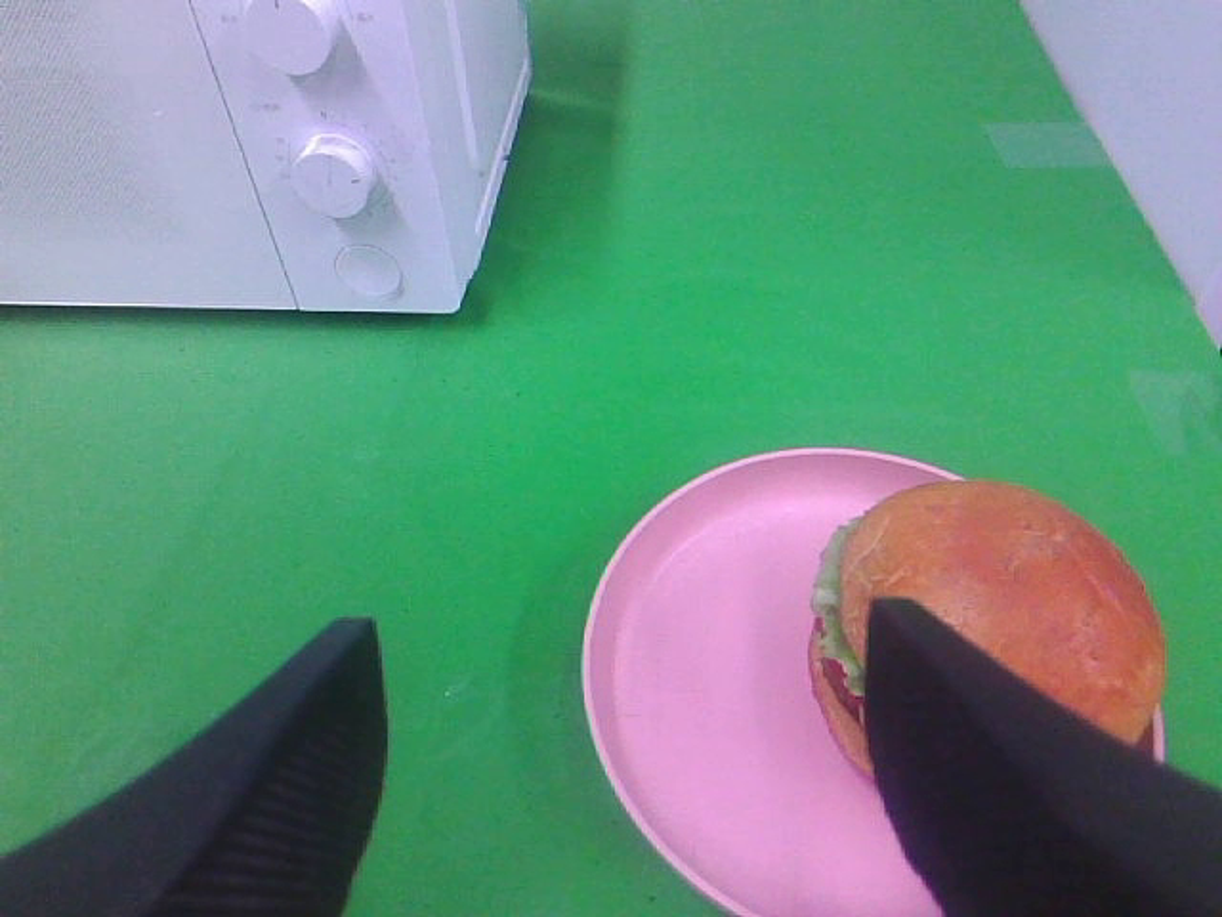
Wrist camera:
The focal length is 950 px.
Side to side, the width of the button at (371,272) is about 3.5 cm.
